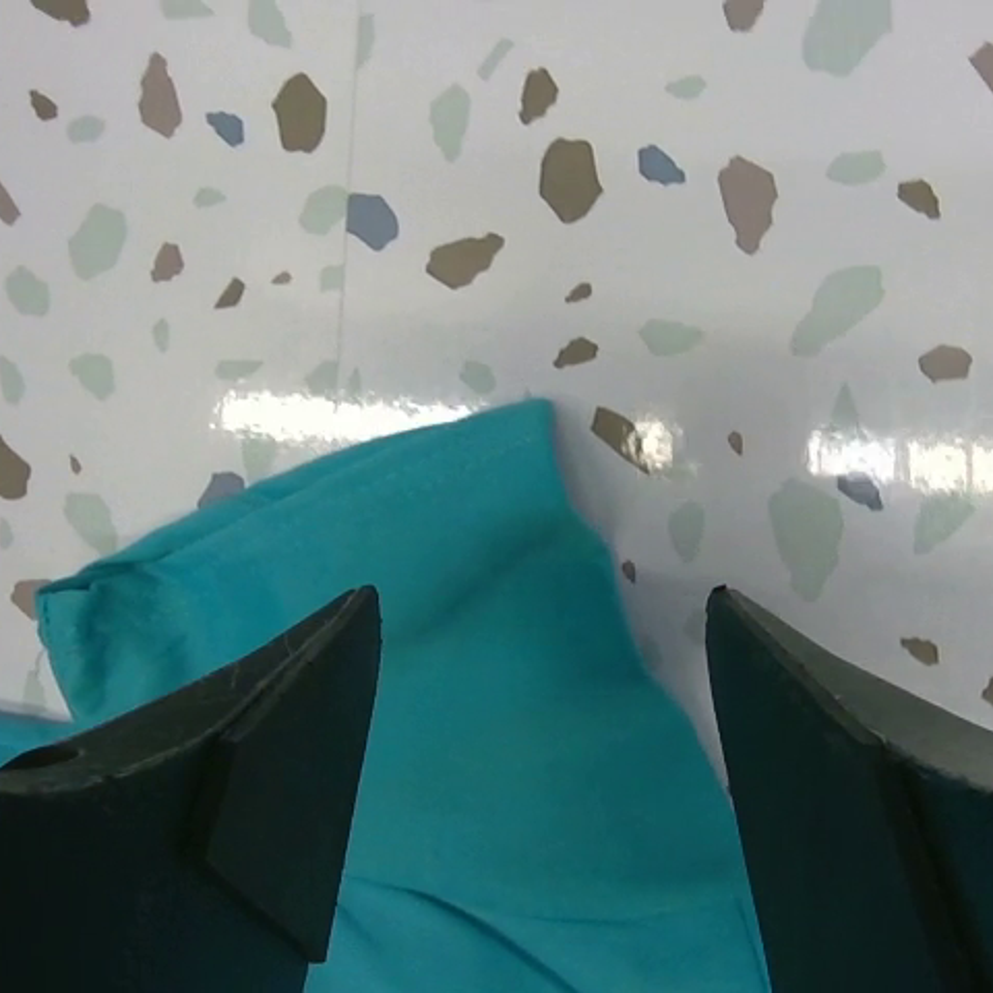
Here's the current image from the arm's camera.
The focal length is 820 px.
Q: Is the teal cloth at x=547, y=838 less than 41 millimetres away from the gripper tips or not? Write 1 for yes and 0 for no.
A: 0
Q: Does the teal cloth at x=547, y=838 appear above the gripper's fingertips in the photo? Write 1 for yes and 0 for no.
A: 0
